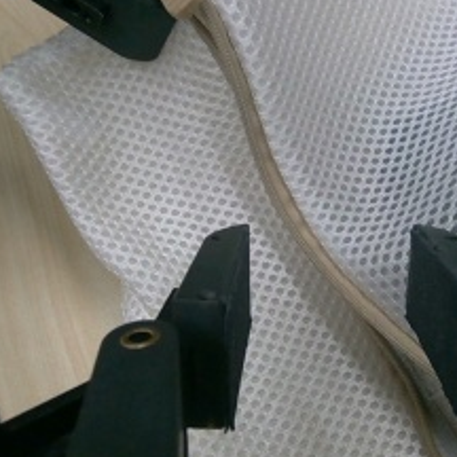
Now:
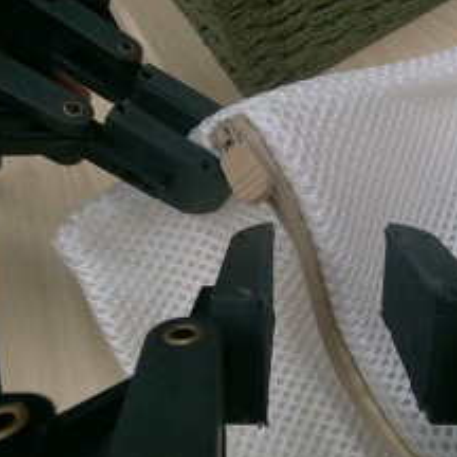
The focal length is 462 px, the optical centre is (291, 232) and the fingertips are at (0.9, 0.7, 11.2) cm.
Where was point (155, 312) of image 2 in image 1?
[98, 156]
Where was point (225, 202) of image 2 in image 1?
[163, 45]
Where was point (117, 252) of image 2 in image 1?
[58, 97]
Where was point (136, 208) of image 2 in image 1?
[76, 57]
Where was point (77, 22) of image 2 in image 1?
out of view
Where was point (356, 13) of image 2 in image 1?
out of view
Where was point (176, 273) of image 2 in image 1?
[118, 121]
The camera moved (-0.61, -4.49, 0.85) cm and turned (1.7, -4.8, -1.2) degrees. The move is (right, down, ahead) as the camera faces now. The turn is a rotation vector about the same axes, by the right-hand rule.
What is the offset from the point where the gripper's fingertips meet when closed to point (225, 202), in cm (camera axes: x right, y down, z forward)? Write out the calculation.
Match in image 1: (163, 45)
Lens distortion: small
Corrected for the turn = (163, 45) rotated by (-1.7, 4.8, 1.2) degrees = (209, 62)
Parallax in y = 62 - 202 = -140 px
Pixels from centre = 62 - 232 = -170 px
Depth = (focal length * move down - pixels from centre * move ahead) / parallax = (462 * (-4.49) - (-170) * 0.85) / (-140) = (-2074.38 - (-144.5)) / (-140) = -1929.88 / (-140) = 13.8 cm
Right of the camera = (x - centre x) * depth / focal length = (225 - 291) * 13.8 / 462 = -2.0 cm
Down from the camera = (y - centre y) * depth / focal length = (202 - 232) * 13.8 / 462 = -0.9 cm
From the fingertips = (right, down, depth) - fingertips = (-2.0, -0.9, 13.8) - (0.9, 0.7, 11.2) = (-2.9, -1.6, 2.6) cm
Between the fingers? no
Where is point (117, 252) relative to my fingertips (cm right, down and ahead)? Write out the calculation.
Match in image 1: (58, 97)
Lens distortion: small
Corrected for the turn = (58, 97) rotated by (-1.7, 4.8, 1.2) degrees = (109, 112)
Parallax in y = 112 - 252 = -140 px
Pixels from centre = 112 - 232 = -120 px
Depth = (focal length * move down - pixels from centre * move ahead) / parallax = (462 * (-4.49) - (-120) * 0.85) / (-140) = (-2074.38 - (-102)) / (-140) = -1972.38 / (-140) = 14.1 cm
Right of the camera = (x - centre x) * depth / focal length = (117 - 291) * 14.1 / 462 = -5.3 cm
Down from the camera = (y - centre y) * depth / focal length = (252 - 232) * 14.1 / 462 = 0.6 cm
From the fingertips = (right, down, depth) - fingertips = (-5.3, 0.6, 14.1) - (0.9, 0.7, 11.2) = (-6.2, -0.1, 2.9) cm
Between the fingers? no
